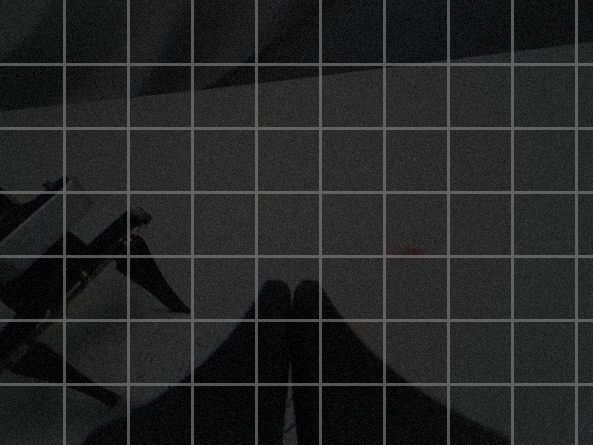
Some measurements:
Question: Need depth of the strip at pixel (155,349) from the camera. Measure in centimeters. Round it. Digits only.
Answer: 38

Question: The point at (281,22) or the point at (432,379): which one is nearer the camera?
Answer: point at (432,379)

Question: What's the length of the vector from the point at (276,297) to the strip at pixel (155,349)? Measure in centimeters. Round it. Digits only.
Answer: 31

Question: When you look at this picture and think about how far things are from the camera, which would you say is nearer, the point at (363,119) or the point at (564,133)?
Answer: point at (564,133)

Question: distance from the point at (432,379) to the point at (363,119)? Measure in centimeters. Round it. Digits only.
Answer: 32

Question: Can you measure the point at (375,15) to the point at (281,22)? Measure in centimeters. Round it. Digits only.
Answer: 17

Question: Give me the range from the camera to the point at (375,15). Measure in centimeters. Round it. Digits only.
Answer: 84

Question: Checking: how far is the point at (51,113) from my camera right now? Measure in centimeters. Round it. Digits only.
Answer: 88

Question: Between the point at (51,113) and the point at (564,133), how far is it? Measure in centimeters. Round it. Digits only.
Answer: 81

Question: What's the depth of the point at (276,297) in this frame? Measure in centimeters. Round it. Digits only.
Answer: 11

